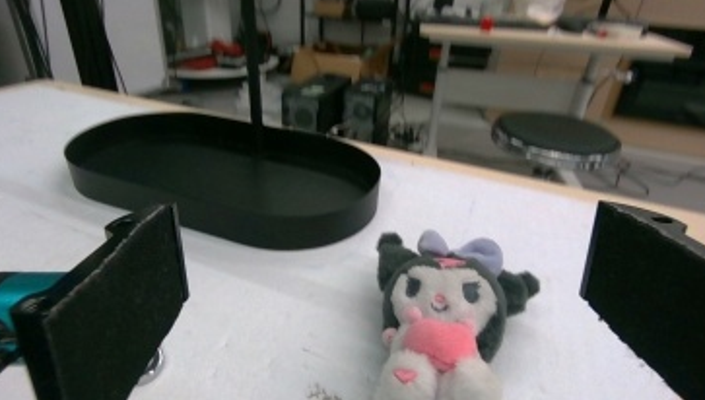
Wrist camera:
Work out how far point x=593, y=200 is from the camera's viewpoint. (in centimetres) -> 41.0 centimetres.
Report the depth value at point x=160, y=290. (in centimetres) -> 7.8 centimetres.
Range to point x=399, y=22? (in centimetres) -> 310.9 centimetres.
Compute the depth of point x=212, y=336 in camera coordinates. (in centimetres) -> 23.4 centimetres.
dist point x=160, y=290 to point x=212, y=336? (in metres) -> 0.172 metres.
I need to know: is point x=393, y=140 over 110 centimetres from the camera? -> Yes.
